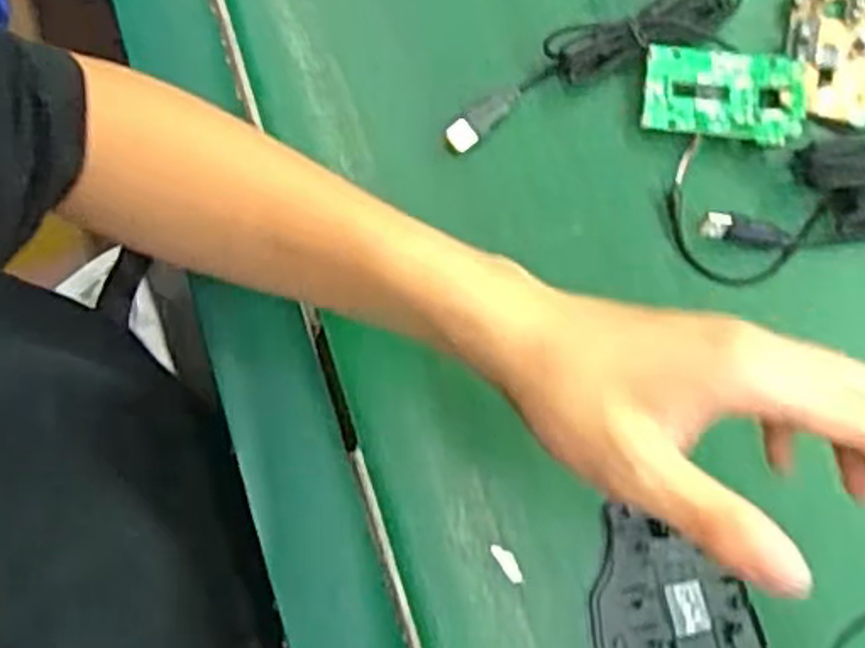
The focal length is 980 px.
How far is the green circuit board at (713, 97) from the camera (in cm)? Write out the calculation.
Endpoints: (641, 87), (806, 105)
Actual span ≈ 8.5 cm
Span in pixels = √((806 - 641)² + (105 - 87)²) = 166 px
Depth = focal length × actual span / span in pixels = 980 × 8.5 / 166 = 50.2 cm
